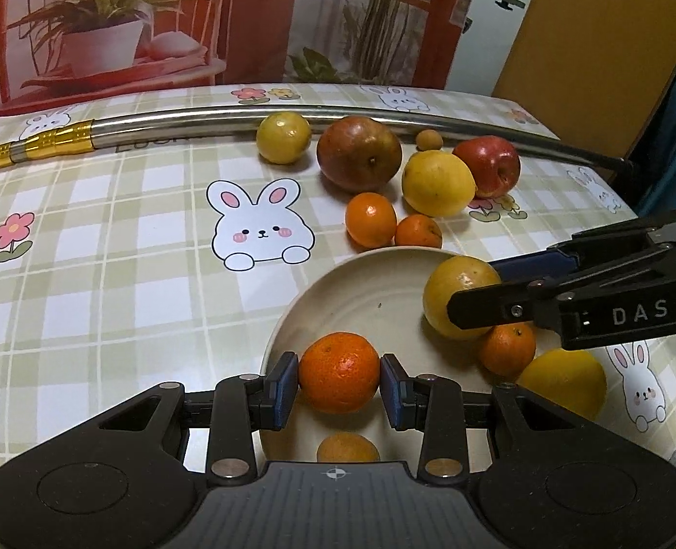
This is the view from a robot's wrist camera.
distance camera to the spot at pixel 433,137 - 33.0 cm
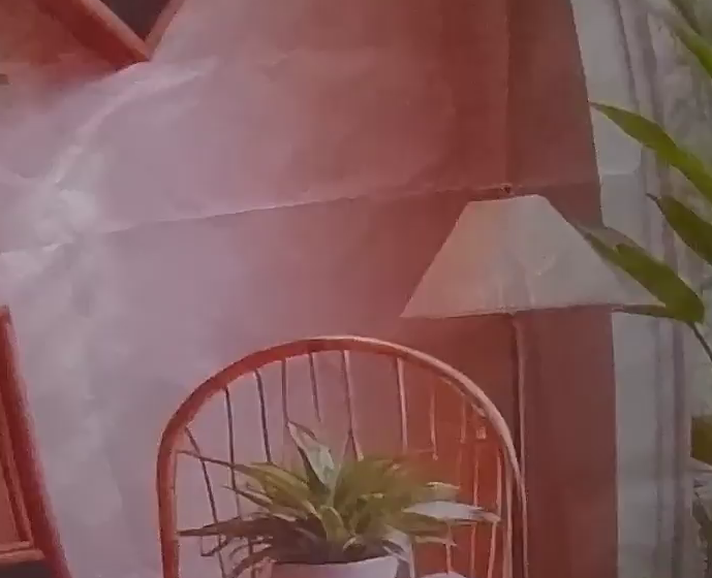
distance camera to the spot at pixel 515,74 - 77.2 cm
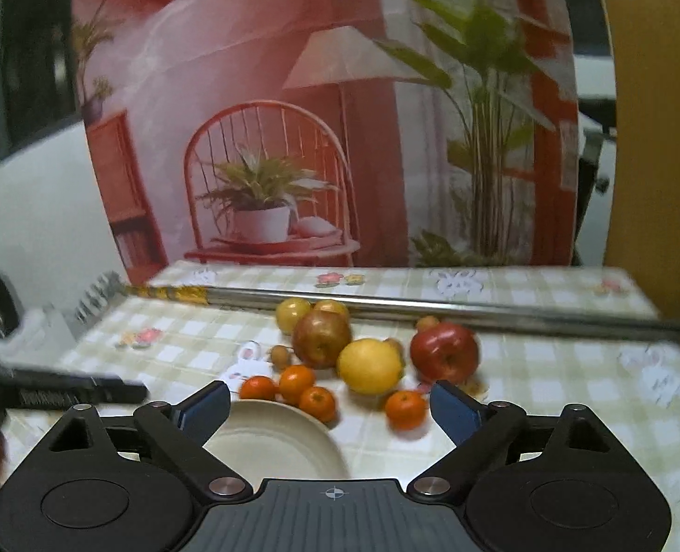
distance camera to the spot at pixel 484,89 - 59.1 cm
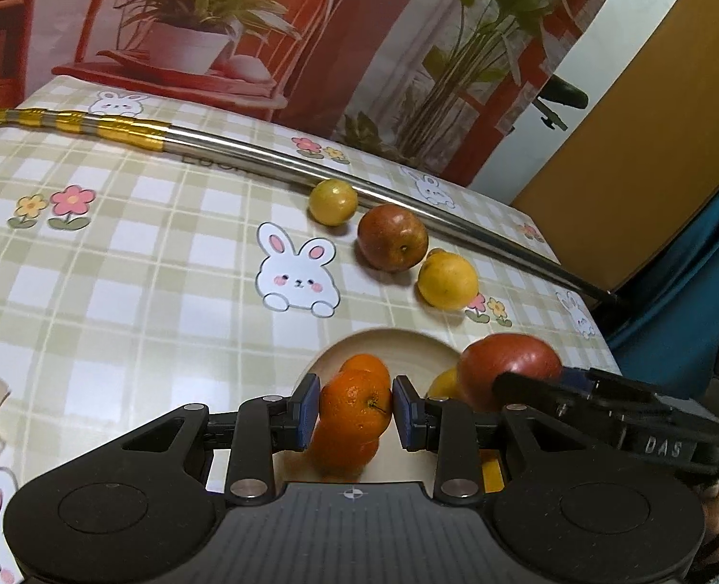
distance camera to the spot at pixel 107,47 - 36.2 cm
